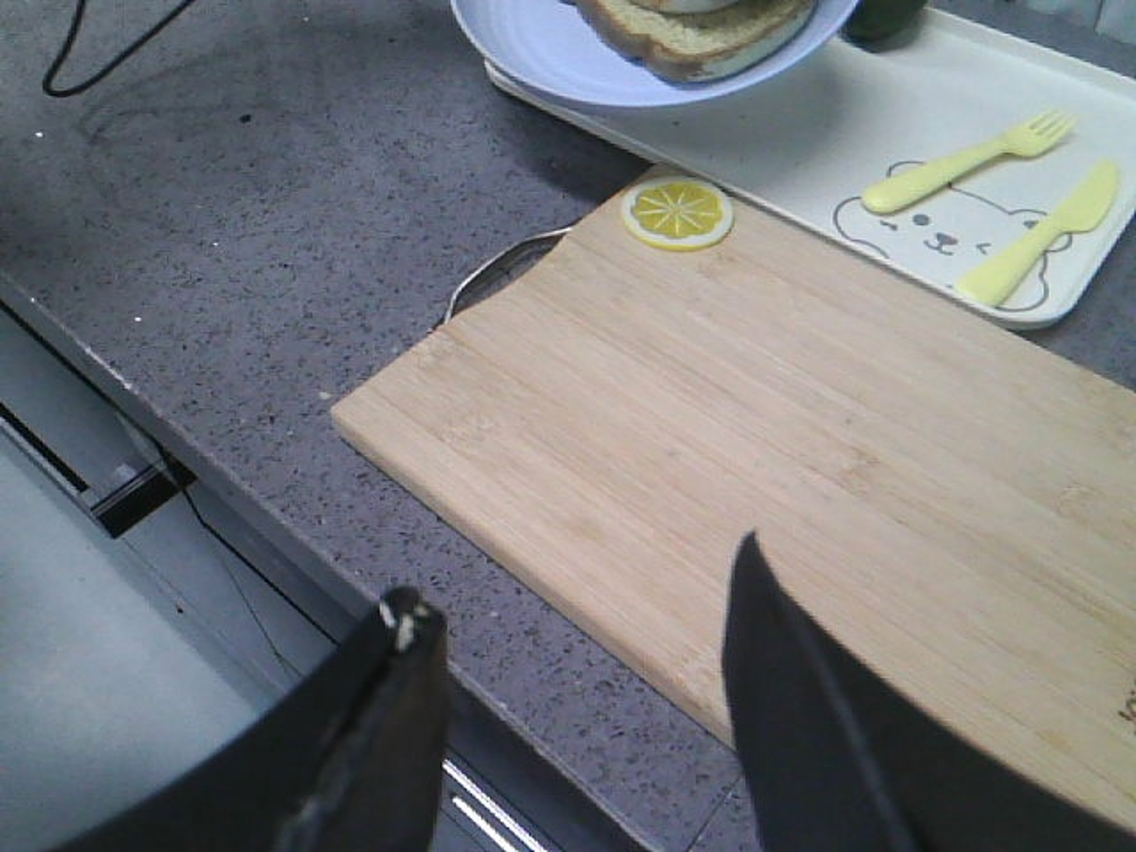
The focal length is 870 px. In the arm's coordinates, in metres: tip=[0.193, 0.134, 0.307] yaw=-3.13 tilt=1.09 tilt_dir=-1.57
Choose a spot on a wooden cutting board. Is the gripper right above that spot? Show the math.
Wooden cutting board: at (641, 407)
Spot straight below the gripper: below the image
Offset right in the image ≈ 0.030 m
Offset up in the image ≈ 0.196 m
Image right, in the arm's axes = (cos(yaw), sin(yaw)) = (cos(-3.13), sin(-3.13)) = (-1.000, -0.012)
Image up, in the arm's axes = (-sin(yaw), cos(yaw)) = (0.012, -1.000)
Move = offset right × image right + offset up × image up = 0.030 × (-1.000, -0.012) + 0.196 × (0.012, -1.000) = (-0.028, -0.196) m
Goal = tip + move = (0.193, 0.134) + (-0.028, -0.196) = (0.165, -0.062) m
Distance to move = √((-0.028)² + (-0.196)²) = 0.198 m
Lined up (within 0.02 m)? 0.198 ≥ 0.02, so no
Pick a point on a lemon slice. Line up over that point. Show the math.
Lemon slice: at (680, 213)
Spot straight below the gripper: below the image
Offset right in the image ≈ 0.059 m
Offset up in the image ≈ 0.321 m
Image right, in the arm's axes = (cos(yaw), sin(yaw)) = (cos(-3.13), sin(-3.13)) = (-1.000, -0.012)
Image up, in the arm's axes = (-sin(yaw), cos(yaw)) = (0.012, -1.000)
Move = offset right × image right + offset up × image up = 0.059 × (-1.000, -0.012) + 0.321 × (0.012, -1.000) = (-0.055, -0.322) m
Goal = tip + move = (0.193, 0.134) + (-0.055, -0.322) = (0.138, -0.188) m
Distance to move = √((-0.055)² + (-0.322)²) = 0.327 m
Lined up before moving (within 0.02 m)? 0.327 ≥ 0.02, so no
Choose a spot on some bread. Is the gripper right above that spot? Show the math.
Bread: at (700, 45)
Spot straight below the gripper: below the image
Offset right in the image ≈ 0.073 m
Offset up in the image ≈ 0.411 m
Image right, in the arm's axes = (cos(yaw), sin(yaw)) = (cos(-3.13), sin(-3.13)) = (-1.000, -0.012)
Image up, in the arm's axes = (-sin(yaw), cos(yaw)) = (0.012, -1.000)
Move = offset right × image right + offset up × image up = 0.073 × (-1.000, -0.012) + 0.411 × (0.012, -1.000) = (-0.068, -0.412) m
Goal = tip + move = (0.193, 0.134) + (-0.068, -0.412) = (0.125, -0.278) m
Distance to move = √((-0.068)² + (-0.412)²) = 0.418 m
Lined up (within 0.02 m)? 0.418 ≥ 0.02, so no
